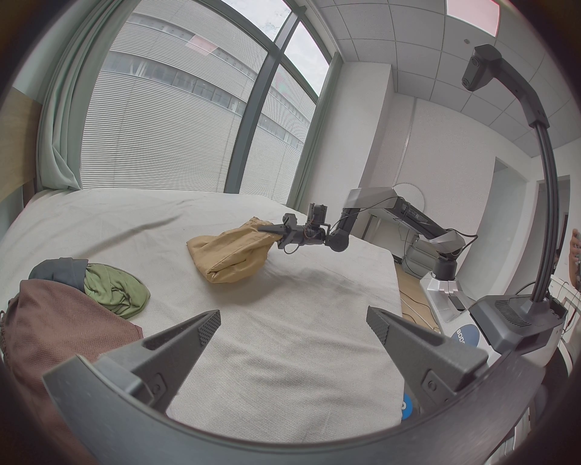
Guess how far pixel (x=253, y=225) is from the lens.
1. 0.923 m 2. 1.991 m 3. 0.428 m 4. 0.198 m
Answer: 3
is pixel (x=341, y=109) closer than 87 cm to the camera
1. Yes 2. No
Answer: 2
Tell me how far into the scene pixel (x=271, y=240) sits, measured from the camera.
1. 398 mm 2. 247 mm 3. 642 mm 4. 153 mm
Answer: 1
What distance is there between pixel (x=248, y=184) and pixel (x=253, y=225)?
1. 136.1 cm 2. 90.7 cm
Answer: 1
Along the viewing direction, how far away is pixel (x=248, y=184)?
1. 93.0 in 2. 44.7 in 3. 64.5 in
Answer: 3
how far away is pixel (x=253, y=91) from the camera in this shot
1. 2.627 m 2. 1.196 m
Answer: 2
